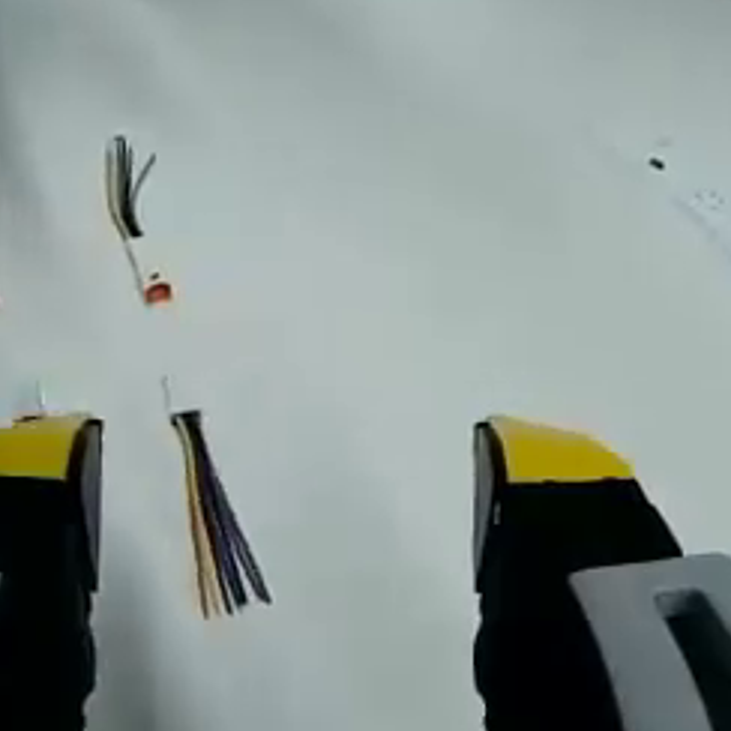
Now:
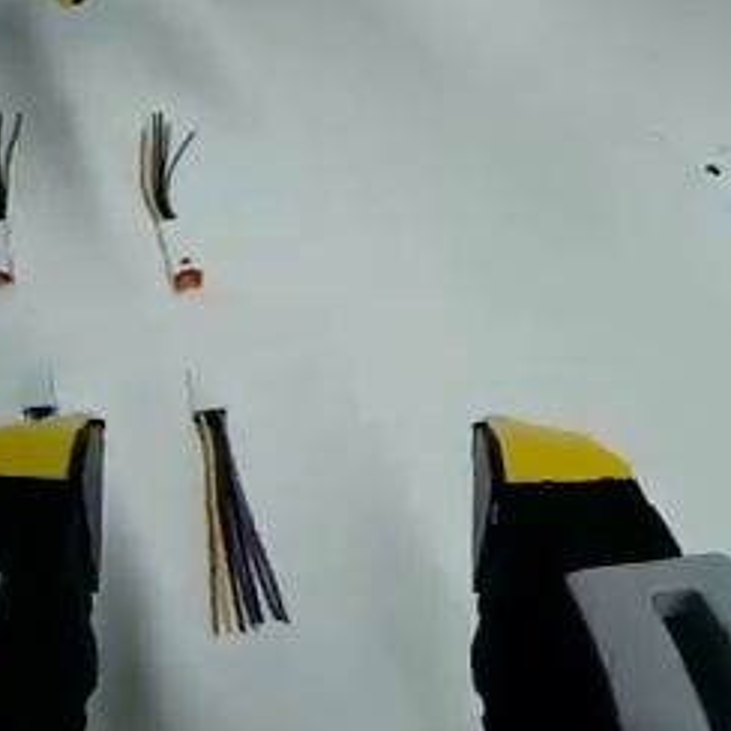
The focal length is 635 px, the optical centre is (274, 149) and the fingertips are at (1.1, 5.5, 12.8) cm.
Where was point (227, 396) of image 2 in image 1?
[201, 399]
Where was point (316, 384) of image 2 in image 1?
[284, 387]
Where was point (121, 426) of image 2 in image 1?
[105, 433]
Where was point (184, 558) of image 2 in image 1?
[172, 553]
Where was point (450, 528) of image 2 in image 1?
[442, 527]
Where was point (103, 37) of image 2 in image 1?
[59, 60]
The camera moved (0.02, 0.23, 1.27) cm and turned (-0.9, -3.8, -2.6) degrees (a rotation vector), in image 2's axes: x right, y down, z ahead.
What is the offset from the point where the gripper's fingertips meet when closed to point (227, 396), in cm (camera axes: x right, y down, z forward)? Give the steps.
Same point in image 1: (201, 399)
Lens distortion: too large to triangulate
Depth ~ 18.6 cm
Right of the camera ~ -1.4 cm
Down from the camera ~ 7.7 cm
From the fingertips = (right, down, depth) - fingertips = (-1.4, 7.7, 18.6) - (1.1, 5.5, 12.8) = (-2.5, 2.2, 5.8) cm
Between the fingers? no
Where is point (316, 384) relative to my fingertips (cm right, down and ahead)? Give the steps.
Same point in image 1: (284, 387)
Lens distortion: small
Without the rotation = (284, 387) rotated by (0.9, 3.8, 2.6) degrees = (315, 377)
Shift in y = 377 - 384 = -7 px, too small to triangulate
Depth ~ 19.3 cm
Right of the camera ~ 1.3 cm
Down from the camera ~ 7.5 cm
From the fingertips = (right, down, depth) - fingertips = (1.3, 7.5, 19.3) - (1.1, 5.5, 12.8) = (0.2, 2.0, 6.5) cm
Between the fingers? no
